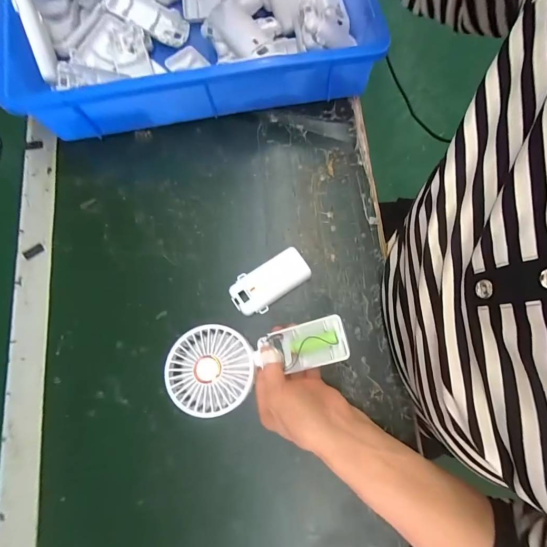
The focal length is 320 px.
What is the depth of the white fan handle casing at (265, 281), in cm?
36.8
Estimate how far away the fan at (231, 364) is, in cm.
32.0
